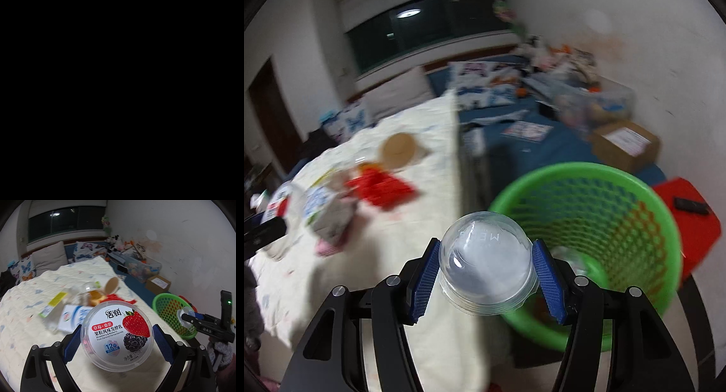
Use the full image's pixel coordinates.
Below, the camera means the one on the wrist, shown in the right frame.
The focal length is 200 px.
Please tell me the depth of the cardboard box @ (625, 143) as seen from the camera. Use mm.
Approximately 628 mm.
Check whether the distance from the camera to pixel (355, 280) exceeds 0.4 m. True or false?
False.
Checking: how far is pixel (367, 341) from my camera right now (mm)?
I'd say 124 mm.
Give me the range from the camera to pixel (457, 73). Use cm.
Roughly 133.4 cm.
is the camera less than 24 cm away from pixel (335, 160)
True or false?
False.
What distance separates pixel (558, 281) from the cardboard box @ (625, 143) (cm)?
Looks like 81.3 cm.
